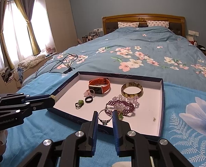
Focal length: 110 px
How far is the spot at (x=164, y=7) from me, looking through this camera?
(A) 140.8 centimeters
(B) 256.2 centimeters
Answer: A
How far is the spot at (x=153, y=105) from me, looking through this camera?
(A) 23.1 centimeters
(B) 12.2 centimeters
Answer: A
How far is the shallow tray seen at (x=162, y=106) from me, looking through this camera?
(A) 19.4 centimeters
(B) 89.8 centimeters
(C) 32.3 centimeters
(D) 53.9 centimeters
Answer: A
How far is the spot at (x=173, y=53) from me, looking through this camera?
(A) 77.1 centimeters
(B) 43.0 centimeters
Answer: A
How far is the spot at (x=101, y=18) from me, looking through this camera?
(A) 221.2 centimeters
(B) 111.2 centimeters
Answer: A
